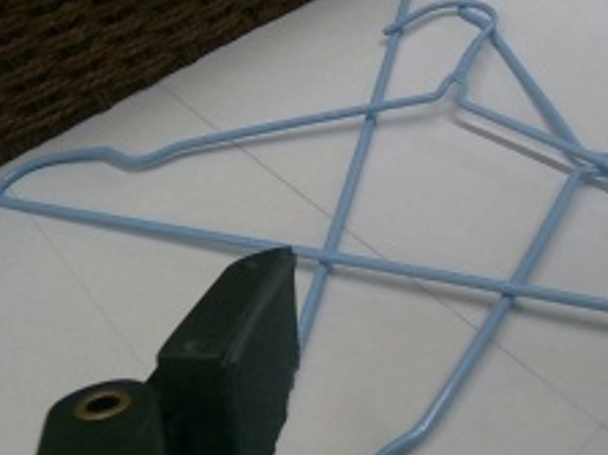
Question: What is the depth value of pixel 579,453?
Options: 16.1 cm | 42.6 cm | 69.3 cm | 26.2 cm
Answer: 16.1 cm

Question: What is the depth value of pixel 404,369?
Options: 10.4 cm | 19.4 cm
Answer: 19.4 cm

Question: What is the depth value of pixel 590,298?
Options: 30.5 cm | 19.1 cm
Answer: 19.1 cm

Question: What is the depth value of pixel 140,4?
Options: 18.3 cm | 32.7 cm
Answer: 32.7 cm

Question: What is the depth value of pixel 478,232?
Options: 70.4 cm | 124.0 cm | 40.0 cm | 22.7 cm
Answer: 22.7 cm

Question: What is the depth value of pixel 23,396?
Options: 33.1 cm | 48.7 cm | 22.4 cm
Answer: 22.4 cm

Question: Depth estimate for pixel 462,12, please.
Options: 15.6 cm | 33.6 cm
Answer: 33.6 cm

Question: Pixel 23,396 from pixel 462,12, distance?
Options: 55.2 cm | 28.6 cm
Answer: 28.6 cm

